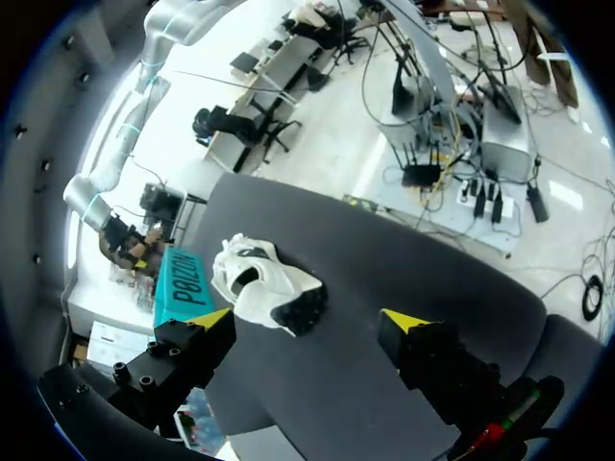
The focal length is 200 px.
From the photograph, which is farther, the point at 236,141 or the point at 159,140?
the point at 236,141

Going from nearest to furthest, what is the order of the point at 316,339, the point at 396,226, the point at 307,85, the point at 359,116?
the point at 396,226 < the point at 316,339 < the point at 359,116 < the point at 307,85

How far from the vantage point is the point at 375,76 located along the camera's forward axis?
1.540 meters

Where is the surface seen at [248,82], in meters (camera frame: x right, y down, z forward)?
(-0.956, -2.459, 2.458)

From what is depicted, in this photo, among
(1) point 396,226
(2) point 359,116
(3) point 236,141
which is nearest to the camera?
(1) point 396,226

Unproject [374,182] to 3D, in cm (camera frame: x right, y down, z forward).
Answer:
(40.5, -32.4, 117.1)

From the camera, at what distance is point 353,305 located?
0.793 ft

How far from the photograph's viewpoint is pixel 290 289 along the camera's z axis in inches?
9.91

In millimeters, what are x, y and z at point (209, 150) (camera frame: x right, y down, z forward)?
(-1288, -1111, 2246)

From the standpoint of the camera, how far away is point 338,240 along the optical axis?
292 mm

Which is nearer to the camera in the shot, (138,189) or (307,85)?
(138,189)

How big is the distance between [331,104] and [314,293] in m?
2.252

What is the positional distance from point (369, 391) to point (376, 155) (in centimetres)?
135.8

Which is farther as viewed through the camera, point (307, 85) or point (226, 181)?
point (307, 85)

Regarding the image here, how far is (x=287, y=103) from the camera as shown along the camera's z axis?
2.820 m

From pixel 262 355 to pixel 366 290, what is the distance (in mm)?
240

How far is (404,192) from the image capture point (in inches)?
36.46

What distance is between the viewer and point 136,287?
248.3cm

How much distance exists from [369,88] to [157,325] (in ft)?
7.763

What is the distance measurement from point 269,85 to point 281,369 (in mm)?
3633

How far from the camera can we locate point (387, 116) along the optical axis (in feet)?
2.709

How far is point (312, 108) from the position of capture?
7.056 feet

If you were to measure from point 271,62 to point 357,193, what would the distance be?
272.7 cm
